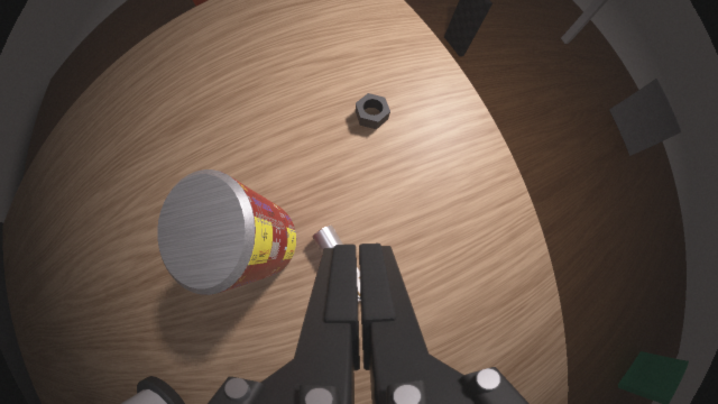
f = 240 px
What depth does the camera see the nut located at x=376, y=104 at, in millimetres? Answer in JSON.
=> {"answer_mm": 245}
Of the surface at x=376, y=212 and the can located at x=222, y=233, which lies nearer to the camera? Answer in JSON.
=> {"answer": "can located at x=222, y=233"}
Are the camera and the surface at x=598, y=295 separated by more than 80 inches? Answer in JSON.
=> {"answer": false}
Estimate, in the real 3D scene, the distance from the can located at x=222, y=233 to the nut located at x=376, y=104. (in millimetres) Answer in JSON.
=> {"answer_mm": 200}
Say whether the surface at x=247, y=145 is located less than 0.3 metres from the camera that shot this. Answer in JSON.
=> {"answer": true}
